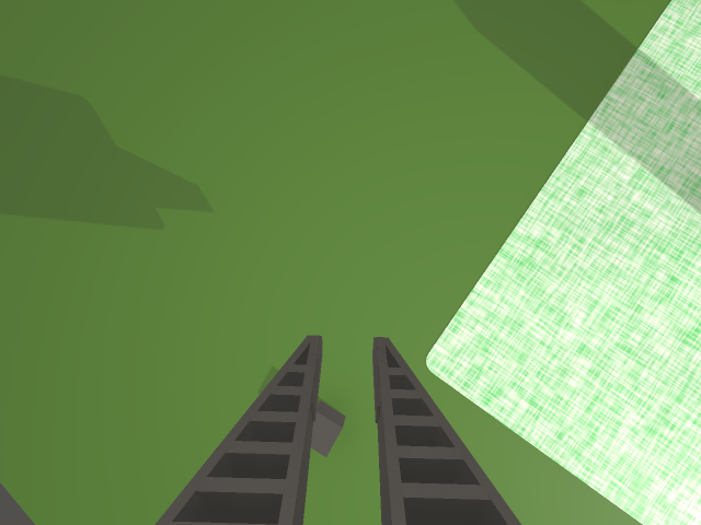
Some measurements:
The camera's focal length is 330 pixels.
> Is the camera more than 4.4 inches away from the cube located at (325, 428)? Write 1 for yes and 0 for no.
1
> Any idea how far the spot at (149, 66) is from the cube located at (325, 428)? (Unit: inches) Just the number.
10.7
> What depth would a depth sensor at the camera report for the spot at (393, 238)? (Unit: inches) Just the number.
8.4
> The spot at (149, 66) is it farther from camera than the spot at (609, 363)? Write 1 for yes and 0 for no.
1
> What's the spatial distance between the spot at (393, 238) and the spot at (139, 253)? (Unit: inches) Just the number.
6.7
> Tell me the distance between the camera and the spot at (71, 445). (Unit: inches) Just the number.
8.5
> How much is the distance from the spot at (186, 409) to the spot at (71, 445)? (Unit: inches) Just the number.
3.1
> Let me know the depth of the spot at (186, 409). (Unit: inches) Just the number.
8.3
